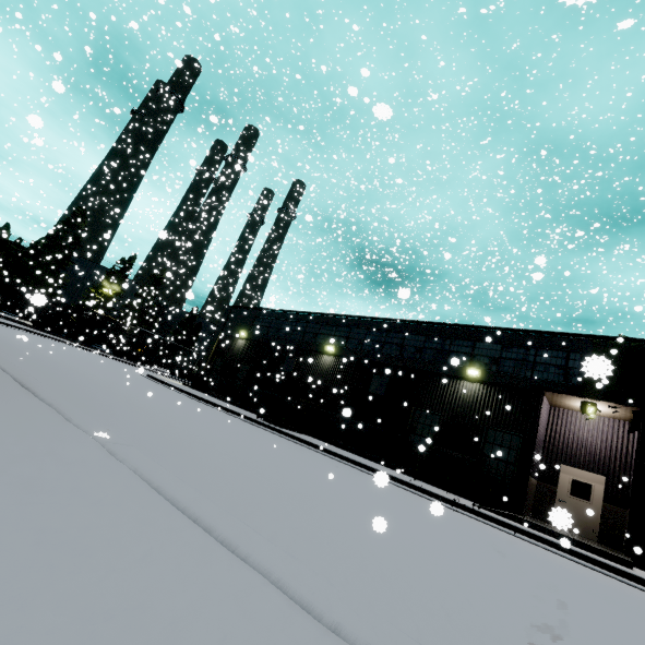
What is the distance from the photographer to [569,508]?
14040mm

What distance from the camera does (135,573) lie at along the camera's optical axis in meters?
1.49

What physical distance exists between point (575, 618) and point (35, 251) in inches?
2798

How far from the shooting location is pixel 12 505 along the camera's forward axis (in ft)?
5.48

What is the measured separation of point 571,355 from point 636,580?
8270mm

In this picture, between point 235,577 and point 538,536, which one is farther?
point 538,536

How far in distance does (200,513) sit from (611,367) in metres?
2.41

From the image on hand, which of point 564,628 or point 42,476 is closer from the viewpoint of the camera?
point 42,476

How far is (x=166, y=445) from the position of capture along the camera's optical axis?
18.1ft

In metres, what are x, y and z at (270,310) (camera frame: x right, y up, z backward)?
(-4.14, 0.90, -27.90)

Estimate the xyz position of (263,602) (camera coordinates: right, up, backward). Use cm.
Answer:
(-27, -129, -158)

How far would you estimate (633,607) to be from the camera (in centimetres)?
594

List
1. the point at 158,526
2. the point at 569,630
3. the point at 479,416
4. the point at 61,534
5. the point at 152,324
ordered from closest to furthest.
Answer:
the point at 61,534 → the point at 158,526 → the point at 569,630 → the point at 479,416 → the point at 152,324

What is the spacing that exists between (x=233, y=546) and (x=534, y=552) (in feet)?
31.0

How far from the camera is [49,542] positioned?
58.5 inches

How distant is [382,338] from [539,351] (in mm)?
8104

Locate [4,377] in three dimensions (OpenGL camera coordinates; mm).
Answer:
(-4391, -766, -4917)

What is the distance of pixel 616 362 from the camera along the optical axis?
13.4 metres

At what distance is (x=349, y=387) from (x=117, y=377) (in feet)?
39.2

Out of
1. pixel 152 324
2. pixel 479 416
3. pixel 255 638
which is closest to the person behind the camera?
pixel 255 638

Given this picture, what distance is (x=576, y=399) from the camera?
1367 centimetres

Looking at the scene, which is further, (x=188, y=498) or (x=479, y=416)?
(x=479, y=416)

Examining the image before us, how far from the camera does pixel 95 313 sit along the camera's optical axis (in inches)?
1984
